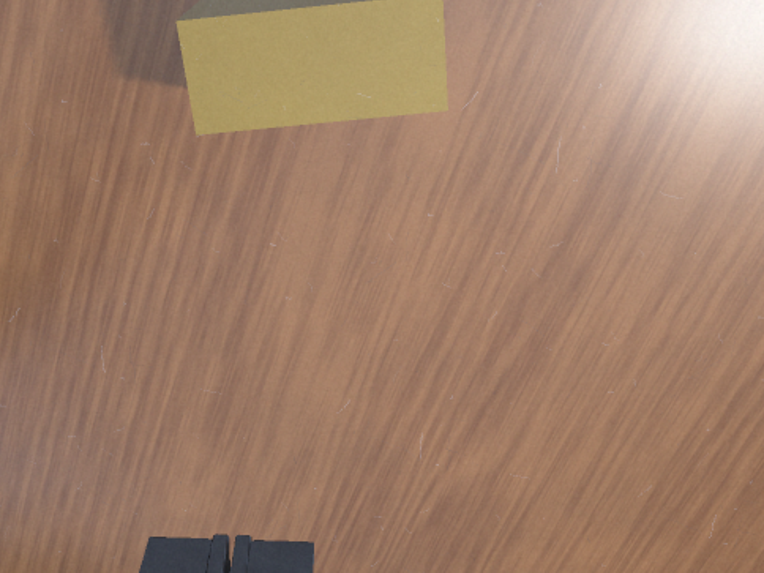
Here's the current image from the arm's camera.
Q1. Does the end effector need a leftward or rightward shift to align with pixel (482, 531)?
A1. Right

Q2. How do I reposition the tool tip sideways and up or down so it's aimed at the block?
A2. 0.2 centimeters right, 0.9 centimeters up

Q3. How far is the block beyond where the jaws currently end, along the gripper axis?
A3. 23.1 centimeters

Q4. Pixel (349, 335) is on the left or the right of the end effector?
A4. Right

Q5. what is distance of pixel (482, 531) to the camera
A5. 47.3 centimeters

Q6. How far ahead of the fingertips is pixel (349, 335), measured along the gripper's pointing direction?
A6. 29.6 centimeters

